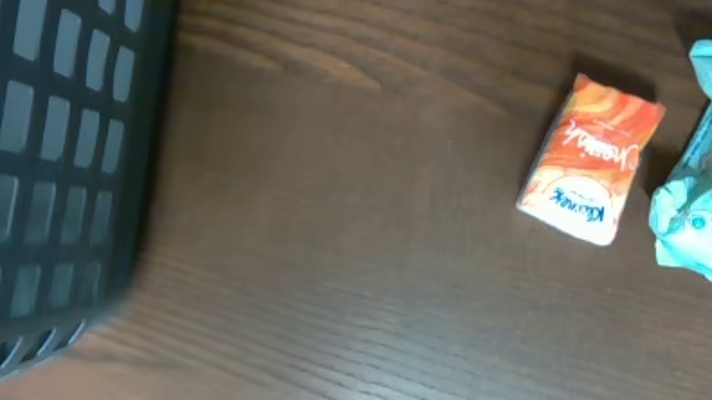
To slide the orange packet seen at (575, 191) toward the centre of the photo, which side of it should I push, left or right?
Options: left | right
right
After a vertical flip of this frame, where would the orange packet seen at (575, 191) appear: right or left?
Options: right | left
right
